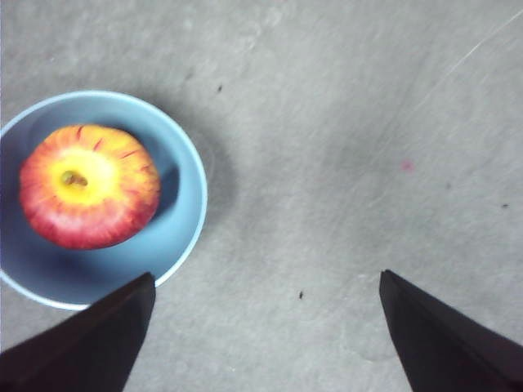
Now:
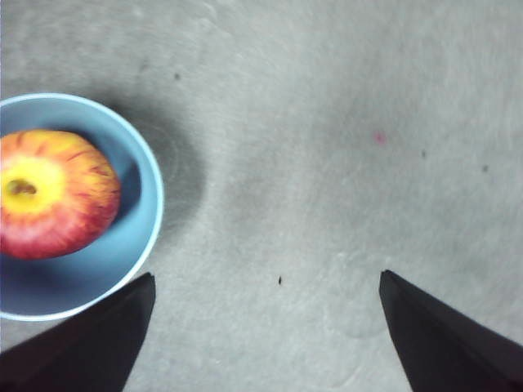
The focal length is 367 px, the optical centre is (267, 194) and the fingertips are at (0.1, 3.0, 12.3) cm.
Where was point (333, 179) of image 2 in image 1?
[360, 201]
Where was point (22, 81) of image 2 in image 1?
[72, 77]
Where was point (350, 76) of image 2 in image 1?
[383, 104]
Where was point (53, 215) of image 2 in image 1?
[103, 208]
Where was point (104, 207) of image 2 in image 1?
[148, 205]
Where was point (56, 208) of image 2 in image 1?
[107, 202]
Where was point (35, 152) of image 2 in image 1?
[93, 146]
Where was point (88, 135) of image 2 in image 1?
[137, 135]
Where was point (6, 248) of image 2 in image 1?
[53, 235]
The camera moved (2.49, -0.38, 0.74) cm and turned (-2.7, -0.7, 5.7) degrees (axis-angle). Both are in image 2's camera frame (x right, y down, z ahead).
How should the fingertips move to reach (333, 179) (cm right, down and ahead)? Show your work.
In image 1: (360, 201)
Lens distortion: small
With the camera's turn undone = (360, 201) rotated by (2.7, 0.7, -5.7) degrees = (364, 174)
Shift in x = 364 - 333 = 31 px
Pixels from centre = 364 - 267 = 97 px
Depth = (focal length × move right - pixels from centre × move ahead) / shift = (367 × 2.49 - 97 × 0.74) / 31 = (913.83 - 71.78) / 31 = 842.05 / 31 = 27.2 cm
Right of the camera = (x - centre x) × depth / focal length = (333 - 267) × 27.2 / 367 = 4.9 cm
Down from the camera = (y - centre y) × depth / focal length = (179 - 194) × 27.2 / 367 = -1.1 cm
From the fingertips = (right, down, depth) - fingertips = (4.9, -1.1, 27.2) - (0.1, 3.0, 12.3) = (4.8, -4.1, 14.9) cm
Would the fingertips close on that exact spot? no
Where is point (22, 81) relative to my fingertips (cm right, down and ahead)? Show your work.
In image 1: (72, 77)
Lens distortion: small
With the camera's turn undone = (72, 77) rotated by (2.7, 0.7, -5.7) degrees = (63, 79)
Shift in x = 63 - 22 = 41 px
Pixels from centre = 63 - 267 = -204 px
Depth = (focal length × move right - pixels from centre × move ahead) / shift = (367 × 2.49 - (-204) × 0.74) / 41 = (913.83 - (-150.96)) / 41 = 1064.79 / 41 = 26.0 cm
Right of the camera = (x - centre x) × depth / focal length = (22 - 267) × 26.0 / 367 = -17.4 cm
Down from the camera = (y - centre y) × depth / focal length = (81 - 194) × 26.0 / 367 = -8.0 cm
From the fingertips = (right, down, depth) - fingertips = (-17.4, -8.0, 26.0) - (0.1, 3.0, 12.3) = (-17.5, -11.0, 13.7) cm
Would the fingertips close on that exact spot? no
